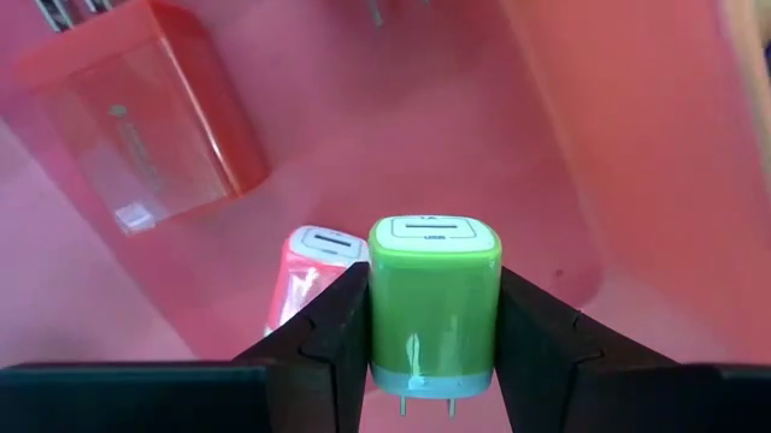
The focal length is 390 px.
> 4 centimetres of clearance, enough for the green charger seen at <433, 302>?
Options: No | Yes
Yes
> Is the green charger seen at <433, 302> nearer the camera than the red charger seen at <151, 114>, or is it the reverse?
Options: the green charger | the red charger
the green charger
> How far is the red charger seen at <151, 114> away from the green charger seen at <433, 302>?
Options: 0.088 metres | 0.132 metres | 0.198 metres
0.088 metres
